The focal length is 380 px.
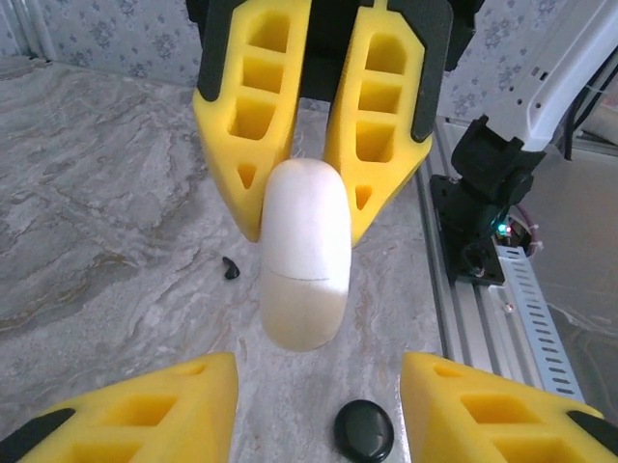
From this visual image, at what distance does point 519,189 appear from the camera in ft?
1.378

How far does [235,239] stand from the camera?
1.450ft

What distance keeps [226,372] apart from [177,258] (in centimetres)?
35.5

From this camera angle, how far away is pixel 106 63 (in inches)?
28.97

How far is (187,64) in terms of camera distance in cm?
72.2

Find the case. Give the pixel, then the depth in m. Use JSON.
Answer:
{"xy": [306, 256], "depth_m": 0.077}

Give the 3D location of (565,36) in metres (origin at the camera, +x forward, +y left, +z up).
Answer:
(0.342, -0.230, 0.179)

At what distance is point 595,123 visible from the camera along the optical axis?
771 millimetres

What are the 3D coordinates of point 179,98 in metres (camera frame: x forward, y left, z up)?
(0.638, 0.228, 0.226)

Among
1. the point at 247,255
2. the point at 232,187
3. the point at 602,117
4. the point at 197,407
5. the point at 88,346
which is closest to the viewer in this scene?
the point at 197,407

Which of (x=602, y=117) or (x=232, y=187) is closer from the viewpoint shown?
(x=232, y=187)

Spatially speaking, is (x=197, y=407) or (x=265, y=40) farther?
(x=265, y=40)

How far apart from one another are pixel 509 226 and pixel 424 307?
0.219 meters

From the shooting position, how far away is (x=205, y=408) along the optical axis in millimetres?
67

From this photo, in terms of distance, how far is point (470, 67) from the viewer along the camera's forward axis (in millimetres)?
675

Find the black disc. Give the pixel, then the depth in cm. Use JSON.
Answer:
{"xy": [363, 429], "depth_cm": 30.4}

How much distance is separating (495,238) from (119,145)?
0.540 metres

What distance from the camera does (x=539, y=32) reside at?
0.626 meters

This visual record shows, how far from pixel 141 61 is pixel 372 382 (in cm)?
71.6
